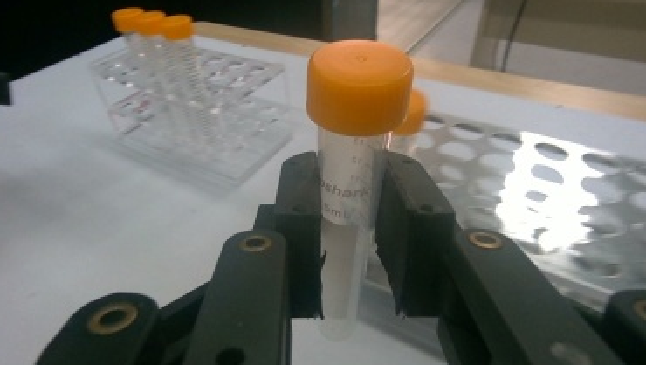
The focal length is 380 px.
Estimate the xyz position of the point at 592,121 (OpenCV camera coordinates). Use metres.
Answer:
(0.257, -0.058, 0.362)

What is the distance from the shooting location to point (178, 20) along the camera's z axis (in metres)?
0.26

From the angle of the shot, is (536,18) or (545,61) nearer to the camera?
(536,18)

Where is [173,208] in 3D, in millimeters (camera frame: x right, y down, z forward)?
(-115, 20, 290)

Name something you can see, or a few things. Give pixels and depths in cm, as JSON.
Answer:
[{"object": "metal rack", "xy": [580, 206], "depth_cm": 17.7}, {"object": "orange-capped tube", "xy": [351, 163], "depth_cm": 7.5}]

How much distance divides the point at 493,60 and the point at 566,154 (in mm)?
1432

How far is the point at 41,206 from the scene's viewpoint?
0.973 ft

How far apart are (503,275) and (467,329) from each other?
0.02 m

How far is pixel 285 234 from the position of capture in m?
0.07

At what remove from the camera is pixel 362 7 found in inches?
73.18

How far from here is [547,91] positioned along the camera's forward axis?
44.4 cm

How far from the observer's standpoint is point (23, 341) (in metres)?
0.21

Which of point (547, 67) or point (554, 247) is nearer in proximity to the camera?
point (554, 247)

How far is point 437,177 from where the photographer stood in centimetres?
19.4

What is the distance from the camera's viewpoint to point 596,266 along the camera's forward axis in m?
0.15

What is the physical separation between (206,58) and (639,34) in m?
1.43

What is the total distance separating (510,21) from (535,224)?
56.32 inches

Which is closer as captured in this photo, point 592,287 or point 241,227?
point 592,287
